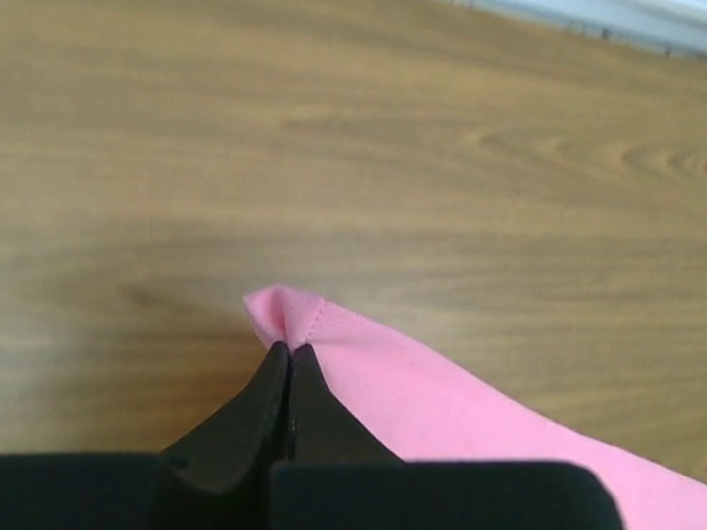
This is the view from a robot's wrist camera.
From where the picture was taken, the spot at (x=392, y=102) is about 260 mm away.
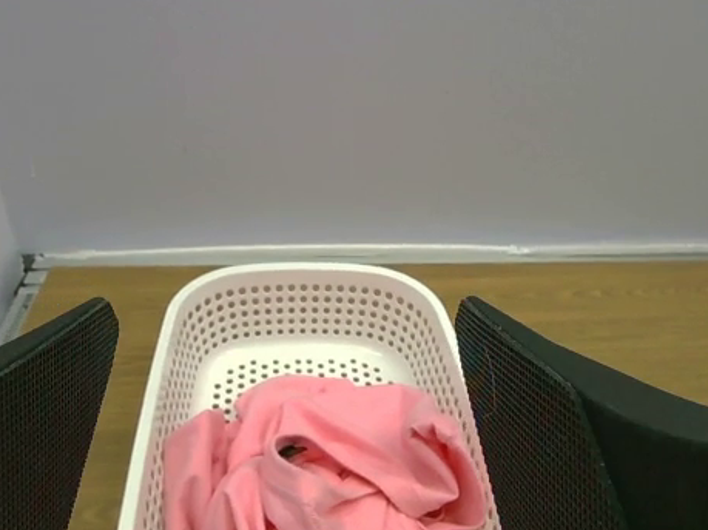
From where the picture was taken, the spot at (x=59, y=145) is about 636 mm away.
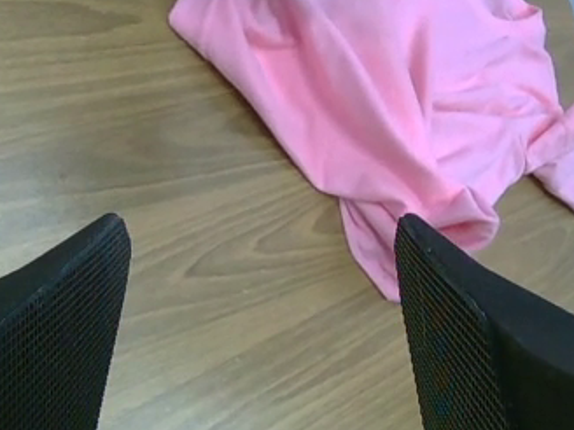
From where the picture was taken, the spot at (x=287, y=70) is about 393 mm away.
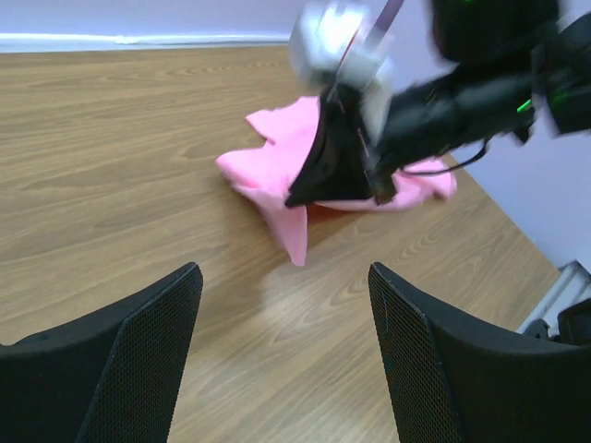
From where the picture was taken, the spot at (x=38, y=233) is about 374 mm away.
